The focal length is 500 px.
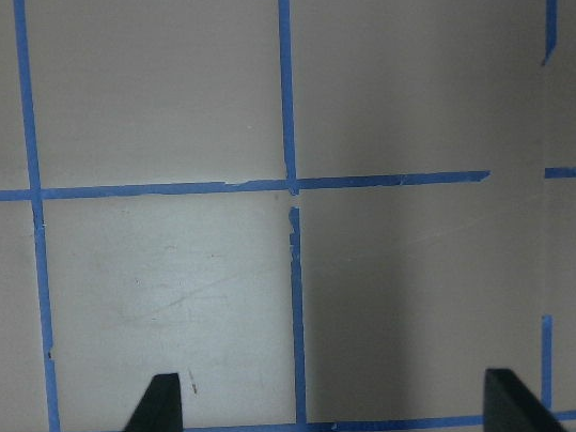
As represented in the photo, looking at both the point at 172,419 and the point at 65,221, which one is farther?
the point at 65,221

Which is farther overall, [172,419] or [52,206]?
[52,206]

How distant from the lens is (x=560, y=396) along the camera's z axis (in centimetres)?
48.7

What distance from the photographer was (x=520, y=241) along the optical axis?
1.539 feet

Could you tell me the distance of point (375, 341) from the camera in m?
0.481

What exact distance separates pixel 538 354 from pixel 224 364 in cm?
30.4

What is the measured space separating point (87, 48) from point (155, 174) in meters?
0.129

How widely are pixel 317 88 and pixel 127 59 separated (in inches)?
6.91

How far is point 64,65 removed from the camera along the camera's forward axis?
0.450m

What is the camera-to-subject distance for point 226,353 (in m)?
0.482

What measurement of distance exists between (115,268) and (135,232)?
4.0 centimetres

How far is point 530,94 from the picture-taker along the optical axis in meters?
0.453

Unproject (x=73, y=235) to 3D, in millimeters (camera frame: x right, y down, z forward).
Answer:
(-202, 19, 468)

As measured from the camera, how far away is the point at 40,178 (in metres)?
0.462

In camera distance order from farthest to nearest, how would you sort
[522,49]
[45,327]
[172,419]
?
[45,327] > [522,49] > [172,419]

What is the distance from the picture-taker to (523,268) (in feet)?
1.549

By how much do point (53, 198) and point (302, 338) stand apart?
0.269 meters

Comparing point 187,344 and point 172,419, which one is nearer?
point 172,419

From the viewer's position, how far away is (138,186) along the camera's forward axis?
46.3cm

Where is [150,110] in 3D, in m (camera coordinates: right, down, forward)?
(-0.127, -0.097, 0.455)

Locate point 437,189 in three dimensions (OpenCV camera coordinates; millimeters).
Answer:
(140, -25, 464)

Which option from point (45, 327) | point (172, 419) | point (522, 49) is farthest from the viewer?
point (45, 327)

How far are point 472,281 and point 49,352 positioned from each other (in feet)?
1.351
